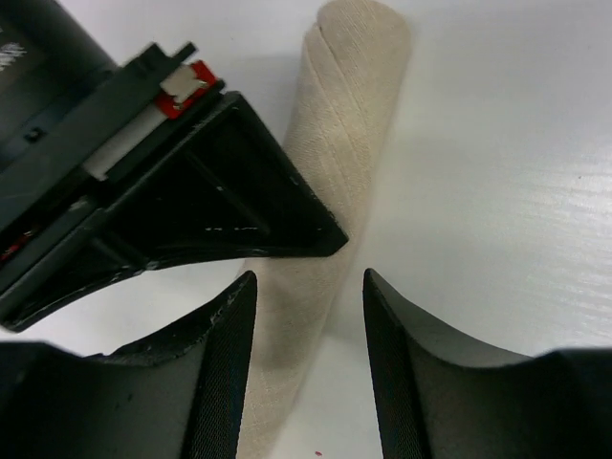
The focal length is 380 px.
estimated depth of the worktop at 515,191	15 cm
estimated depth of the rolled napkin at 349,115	16 cm
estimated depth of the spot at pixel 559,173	14 cm
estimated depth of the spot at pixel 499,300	15 cm
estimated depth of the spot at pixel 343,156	17 cm
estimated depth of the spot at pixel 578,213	14 cm
